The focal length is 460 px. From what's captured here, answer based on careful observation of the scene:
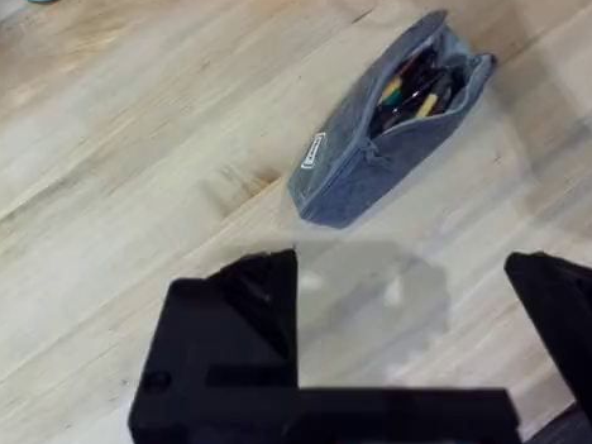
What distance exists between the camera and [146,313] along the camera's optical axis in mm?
467

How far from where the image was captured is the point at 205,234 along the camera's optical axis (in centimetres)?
47.6

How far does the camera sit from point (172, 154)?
1.593 ft

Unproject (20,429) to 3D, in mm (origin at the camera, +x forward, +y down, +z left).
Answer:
(453, 205, 272)

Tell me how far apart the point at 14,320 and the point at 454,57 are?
0.52m

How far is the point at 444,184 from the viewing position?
1.585 ft

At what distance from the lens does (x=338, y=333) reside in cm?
46.5

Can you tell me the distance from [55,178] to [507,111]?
19.02 inches

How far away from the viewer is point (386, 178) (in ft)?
1.45

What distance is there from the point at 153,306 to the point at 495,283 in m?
0.35

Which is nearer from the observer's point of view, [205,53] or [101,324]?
[101,324]

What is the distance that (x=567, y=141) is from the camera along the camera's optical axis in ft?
1.60

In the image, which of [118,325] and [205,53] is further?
[205,53]

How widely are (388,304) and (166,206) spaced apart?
25.0 centimetres

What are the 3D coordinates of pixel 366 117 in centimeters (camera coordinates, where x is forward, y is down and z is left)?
(39.3, -8.9, -6.0)

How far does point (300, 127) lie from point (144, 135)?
0.16m

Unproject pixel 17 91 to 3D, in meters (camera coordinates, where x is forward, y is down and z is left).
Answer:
(0.493, -0.139, 0.297)

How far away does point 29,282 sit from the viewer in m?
0.47

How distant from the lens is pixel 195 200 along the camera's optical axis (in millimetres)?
480

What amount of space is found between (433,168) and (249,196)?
19.5 centimetres
